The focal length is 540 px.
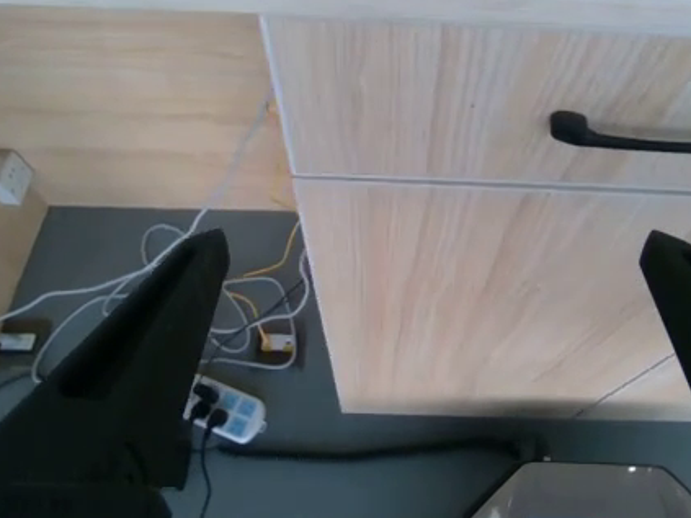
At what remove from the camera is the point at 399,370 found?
0.749m

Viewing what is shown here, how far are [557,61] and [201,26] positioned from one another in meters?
0.667

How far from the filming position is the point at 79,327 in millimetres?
1122

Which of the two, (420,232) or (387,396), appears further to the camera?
(387,396)

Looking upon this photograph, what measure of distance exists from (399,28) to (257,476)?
2.943ft

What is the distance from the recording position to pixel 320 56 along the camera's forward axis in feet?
0.941

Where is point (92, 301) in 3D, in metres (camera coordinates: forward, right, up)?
(1.137, -0.494, -0.085)

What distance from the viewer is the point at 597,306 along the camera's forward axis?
532 mm

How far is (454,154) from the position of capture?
1.131 feet

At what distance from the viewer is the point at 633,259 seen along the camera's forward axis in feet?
1.464

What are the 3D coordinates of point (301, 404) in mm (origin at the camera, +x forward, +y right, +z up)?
(1038, -77, -274)

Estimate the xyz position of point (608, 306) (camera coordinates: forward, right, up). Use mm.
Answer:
(531, 271, -48)

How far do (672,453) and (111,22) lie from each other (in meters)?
1.198

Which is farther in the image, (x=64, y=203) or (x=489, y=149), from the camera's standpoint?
(x=64, y=203)

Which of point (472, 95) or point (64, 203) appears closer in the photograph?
point (472, 95)

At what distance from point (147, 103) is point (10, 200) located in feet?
1.199

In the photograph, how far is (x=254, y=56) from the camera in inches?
33.53

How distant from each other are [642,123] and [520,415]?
78.0 cm

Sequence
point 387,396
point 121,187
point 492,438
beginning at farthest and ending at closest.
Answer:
point 121,187 → point 492,438 → point 387,396

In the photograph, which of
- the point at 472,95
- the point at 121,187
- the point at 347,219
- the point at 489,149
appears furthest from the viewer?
the point at 121,187

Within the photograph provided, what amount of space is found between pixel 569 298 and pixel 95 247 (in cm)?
99.2

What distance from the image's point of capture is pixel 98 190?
1181mm

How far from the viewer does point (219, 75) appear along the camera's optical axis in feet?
2.921
